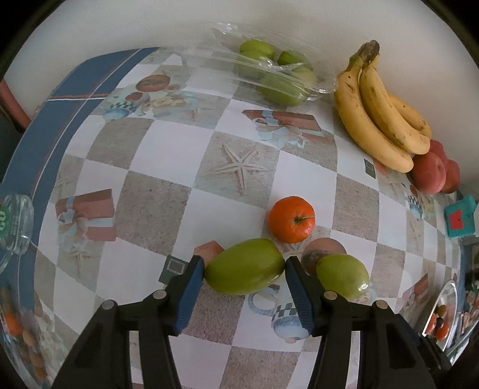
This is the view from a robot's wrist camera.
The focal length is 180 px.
the green pear at pixel (x=250, y=265) estimated length	49 mm
estimated width of the orange at pixel (x=292, y=222)	36 mm
camera range to the green pear at pixel (x=250, y=265)	106 mm
